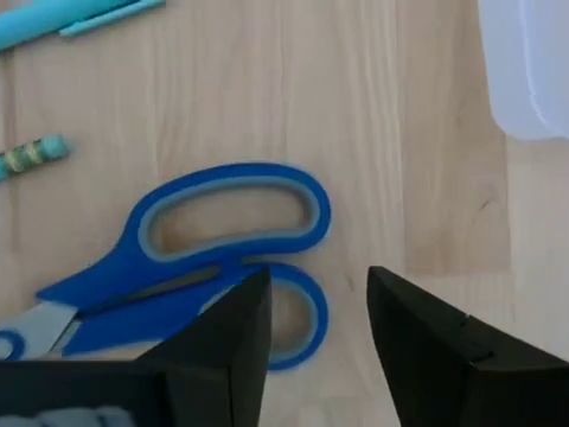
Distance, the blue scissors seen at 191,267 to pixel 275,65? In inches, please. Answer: 3.1
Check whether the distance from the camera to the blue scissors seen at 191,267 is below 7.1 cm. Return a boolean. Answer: False
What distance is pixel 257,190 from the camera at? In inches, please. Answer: 5.5
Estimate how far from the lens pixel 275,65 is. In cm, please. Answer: 14.1
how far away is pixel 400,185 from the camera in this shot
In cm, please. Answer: 15.0
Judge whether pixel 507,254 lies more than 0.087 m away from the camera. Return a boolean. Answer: True
